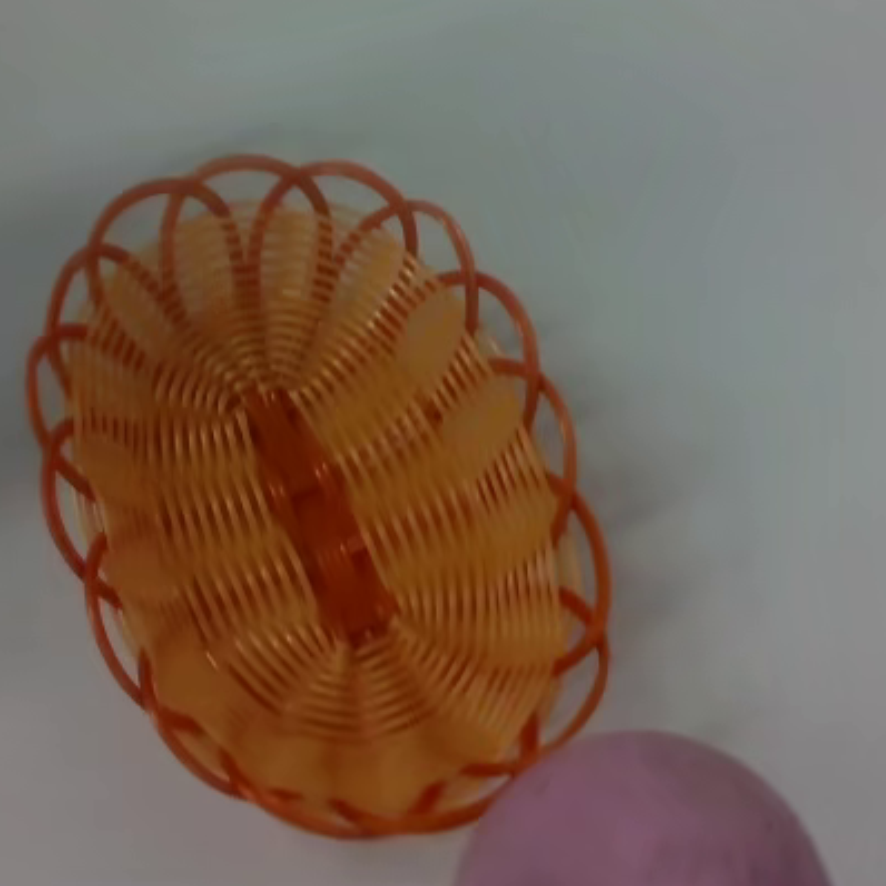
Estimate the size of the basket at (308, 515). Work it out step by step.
Physical size ≈ 17.8 cm
Opposite edges: (189, 177), (454, 824)
Size in pixels = sqrt((454 - 189)^2 + (824 - 177)^2) = 699 px
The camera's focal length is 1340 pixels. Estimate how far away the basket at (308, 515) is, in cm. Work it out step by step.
Depth = focal length * physical size / size in pixels = 1340 * 17.8 / 699 = 34.1 cm
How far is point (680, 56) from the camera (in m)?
0.439
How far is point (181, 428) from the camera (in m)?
0.363
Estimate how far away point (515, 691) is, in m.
0.313
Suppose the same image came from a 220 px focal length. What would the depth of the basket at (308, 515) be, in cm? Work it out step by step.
Depth = focal length * physical size / size in pixels = 220 * 17.8 / 699 = 5.6 cm
